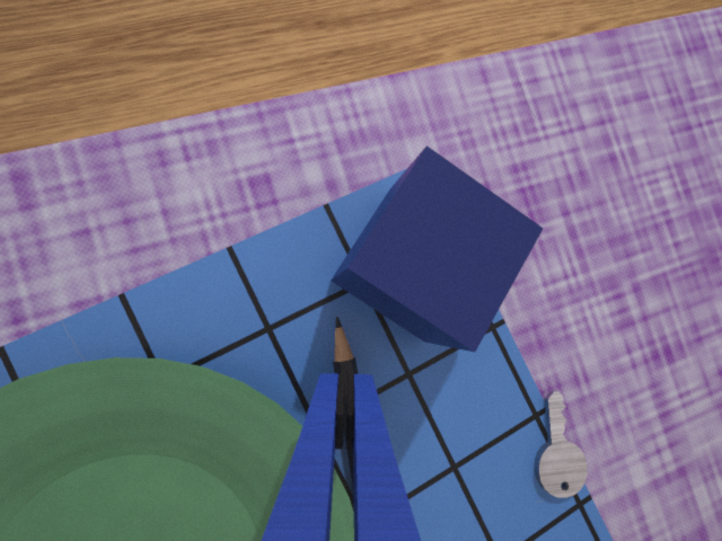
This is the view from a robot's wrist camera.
Q1. How far does the camera sit from the block seen at (439, 254) in inches?
A1. approximately 5.4 inches

Q2. What distance separates the key seen at (558, 454) from the camera in inches?
A2. approximately 7.3 inches

Q3. Give me the depth of the spot at pixel (703, 525). [inches]
A3. approximately 7.9 inches

